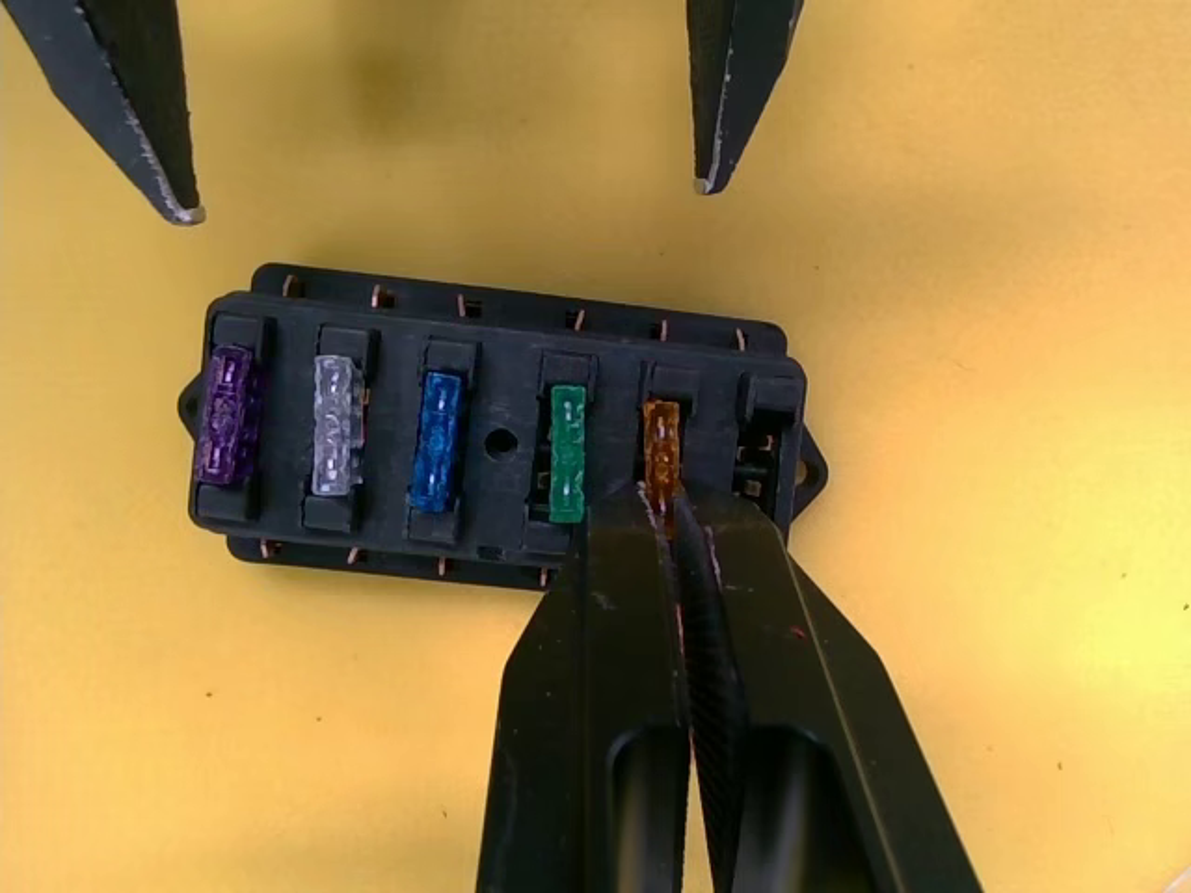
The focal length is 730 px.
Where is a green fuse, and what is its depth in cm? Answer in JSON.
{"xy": [568, 399], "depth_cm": 10.4}
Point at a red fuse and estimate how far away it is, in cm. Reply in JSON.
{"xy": [663, 466], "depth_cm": 10.5}
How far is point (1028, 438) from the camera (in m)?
0.131
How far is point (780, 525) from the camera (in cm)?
10.9
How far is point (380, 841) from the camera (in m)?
0.131
